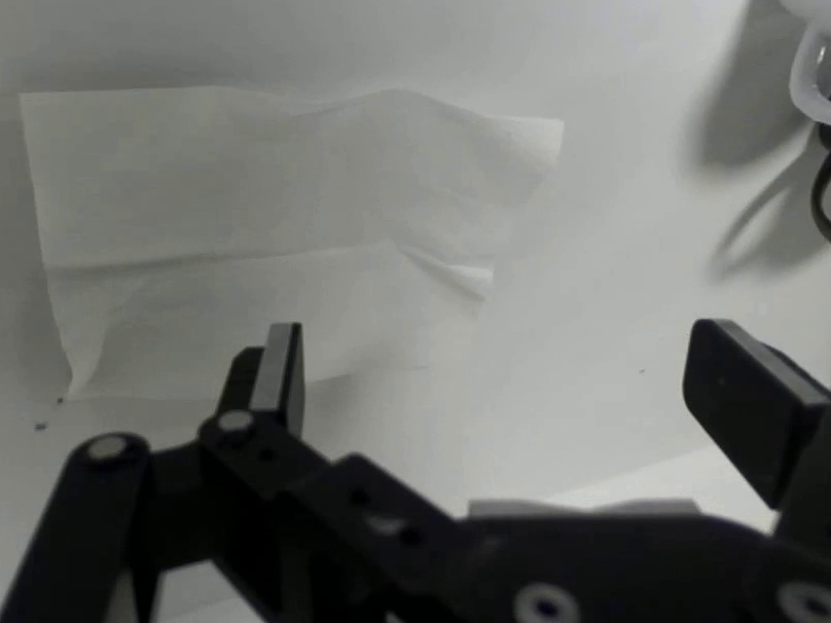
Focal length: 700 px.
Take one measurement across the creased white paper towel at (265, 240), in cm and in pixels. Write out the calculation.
Physical size ≈ 21.1 cm
Edges: (42, 249), (508, 231)
Size in pixels = √((508 − 42)² + (249 − 231)²) = 466 px
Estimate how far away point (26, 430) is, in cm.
32.2
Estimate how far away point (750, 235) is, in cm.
44.1
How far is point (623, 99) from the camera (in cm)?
31.8
